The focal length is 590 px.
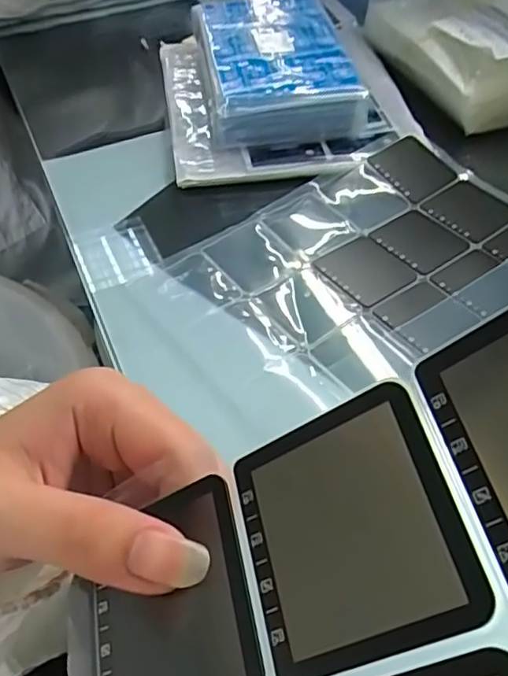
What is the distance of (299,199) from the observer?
0.466 meters

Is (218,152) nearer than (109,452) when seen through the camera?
No

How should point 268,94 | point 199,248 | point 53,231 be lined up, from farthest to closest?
point 53,231 > point 268,94 > point 199,248

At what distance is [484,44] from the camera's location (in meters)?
0.501

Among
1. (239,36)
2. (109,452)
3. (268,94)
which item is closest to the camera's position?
(109,452)

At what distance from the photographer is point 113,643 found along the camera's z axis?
152 mm

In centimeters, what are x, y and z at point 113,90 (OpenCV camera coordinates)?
(-17.0, -29.6, 73.7)

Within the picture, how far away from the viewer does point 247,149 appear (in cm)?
49.5

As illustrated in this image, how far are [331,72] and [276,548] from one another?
444 mm

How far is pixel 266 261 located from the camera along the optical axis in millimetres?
423

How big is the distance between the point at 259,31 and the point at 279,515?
52.8cm

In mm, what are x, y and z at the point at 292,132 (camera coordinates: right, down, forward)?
(30, -163, 493)

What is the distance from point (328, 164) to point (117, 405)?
0.361 meters

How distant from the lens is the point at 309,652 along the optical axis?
0.121 metres

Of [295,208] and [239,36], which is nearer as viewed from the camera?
[295,208]

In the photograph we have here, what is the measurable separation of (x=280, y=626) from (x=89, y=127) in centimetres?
74.8

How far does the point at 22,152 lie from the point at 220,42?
18.25 inches

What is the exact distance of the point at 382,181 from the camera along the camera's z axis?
1.574ft

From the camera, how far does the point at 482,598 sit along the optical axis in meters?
0.108

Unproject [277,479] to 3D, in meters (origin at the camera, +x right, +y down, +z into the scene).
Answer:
(0.006, 0.036, 0.146)

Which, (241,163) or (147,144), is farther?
(147,144)

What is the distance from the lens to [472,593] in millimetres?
109

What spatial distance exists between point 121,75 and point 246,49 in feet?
0.886
